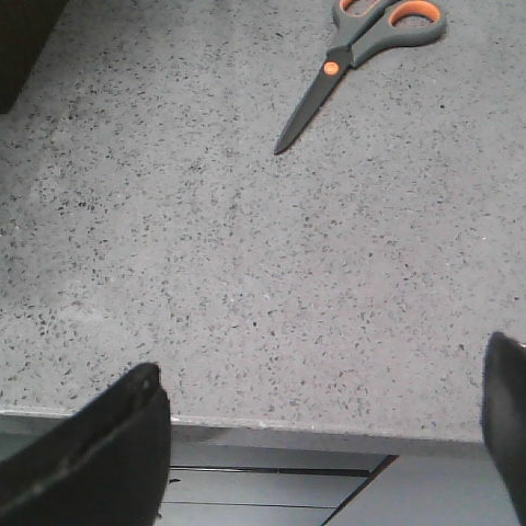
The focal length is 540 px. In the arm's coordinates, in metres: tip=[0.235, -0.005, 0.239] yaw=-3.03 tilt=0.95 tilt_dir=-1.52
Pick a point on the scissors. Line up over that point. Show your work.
Scissors: pixel (367, 33)
Where the gripper would land: (306, 504)
Gap right in the picture ≈ 0.041 m
Gap up in the picture ≈ 0.307 m
Picture right, in the arm's axes = (cos(yaw), sin(yaw)) = (cos(-3.03), sin(-3.03)) = (-0.994, -0.111)
Picture up, in the arm's axes = (-sin(yaw), cos(yaw)) = (0.111, -0.994)
Move = gap right × picture right + gap up × picture up = 0.041 × (-0.994, -0.111) + 0.307 × (0.111, -0.994) = (-0.007, -0.310) m
Target = tip + move = (0.235, -0.005) + (-0.007, -0.310) = (0.228, -0.315) m
Length of the move = √((-0.007)² + (-0.310)²) = 0.310 m
Lined up to begin with (within 0.02 m)? 0.310 ≥ 0.02, so no
